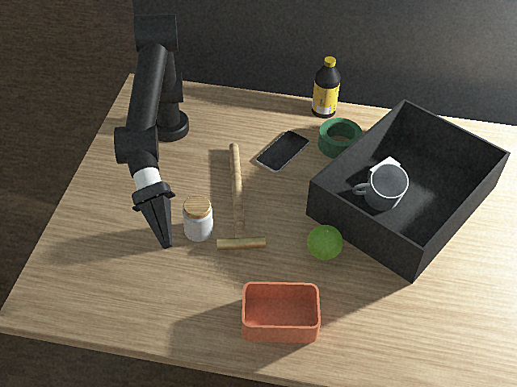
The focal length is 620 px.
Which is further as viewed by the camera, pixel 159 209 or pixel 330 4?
pixel 330 4

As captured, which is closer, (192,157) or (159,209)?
(159,209)

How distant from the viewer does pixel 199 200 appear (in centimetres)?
139.1

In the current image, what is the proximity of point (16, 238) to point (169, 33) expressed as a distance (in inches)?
63.05

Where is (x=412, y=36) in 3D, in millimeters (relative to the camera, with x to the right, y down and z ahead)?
(430, -439, 1731)

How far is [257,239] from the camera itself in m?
1.407

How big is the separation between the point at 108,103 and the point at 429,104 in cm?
185.3

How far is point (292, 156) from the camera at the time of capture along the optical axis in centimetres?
161.9

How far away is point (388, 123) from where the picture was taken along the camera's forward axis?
1.604 metres

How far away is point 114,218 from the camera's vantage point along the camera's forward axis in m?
1.473

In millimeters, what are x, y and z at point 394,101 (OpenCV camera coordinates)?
(418, -284, 1902)

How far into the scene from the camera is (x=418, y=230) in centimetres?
146.7

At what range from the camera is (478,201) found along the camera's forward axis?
1485 mm

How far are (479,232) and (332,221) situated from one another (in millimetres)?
356

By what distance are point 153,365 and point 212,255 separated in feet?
3.220

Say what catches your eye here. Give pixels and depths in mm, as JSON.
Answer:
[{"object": "jar", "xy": [198, 218], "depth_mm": 1370}, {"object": "mug", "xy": [385, 185], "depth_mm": 1525}]

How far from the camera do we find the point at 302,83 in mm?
1918

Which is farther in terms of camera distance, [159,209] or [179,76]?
[179,76]
